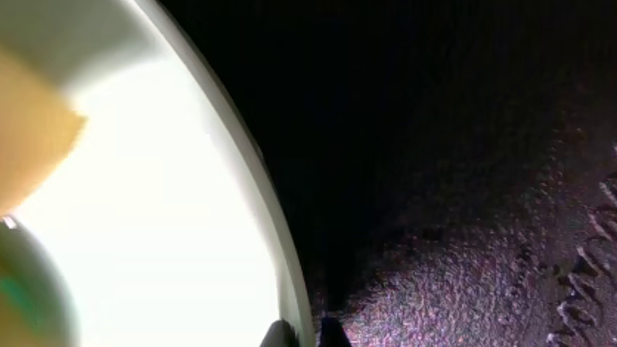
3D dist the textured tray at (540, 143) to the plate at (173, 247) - 3 inches.
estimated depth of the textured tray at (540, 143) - 3 inches.
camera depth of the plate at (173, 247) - 4 inches.
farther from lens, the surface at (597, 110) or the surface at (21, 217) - The surface at (21, 217).
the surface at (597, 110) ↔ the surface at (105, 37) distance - 3 inches.
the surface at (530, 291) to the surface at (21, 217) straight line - 4 inches.
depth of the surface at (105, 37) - 3 inches.
